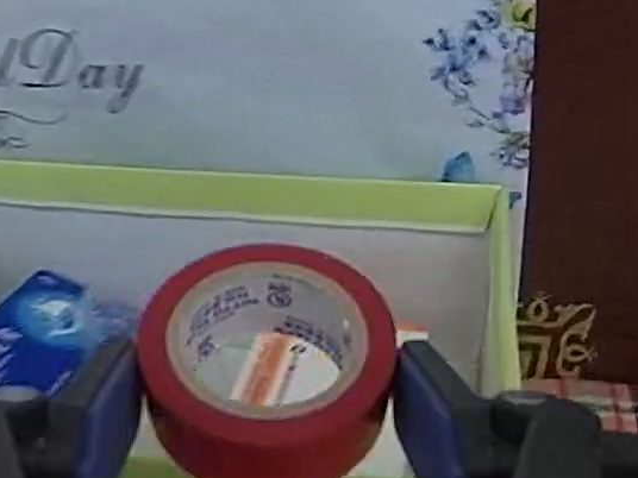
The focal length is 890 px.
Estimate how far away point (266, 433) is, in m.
0.12
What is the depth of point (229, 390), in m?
0.13
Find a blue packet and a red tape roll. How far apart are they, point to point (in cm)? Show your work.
Blue packet: at (38, 335), depth ~ 34.2 cm
Red tape roll: at (244, 448), depth ~ 12.1 cm
Difference across the image ~ 9.4 cm
Depth difference = 34.2 - 12.1 = 22.1 cm
Distance = sqrt(difference across the image**2 + depth difference**2) = sqrt(9.4**2 + 22.1**2) = 24.0 cm
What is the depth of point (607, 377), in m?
0.36
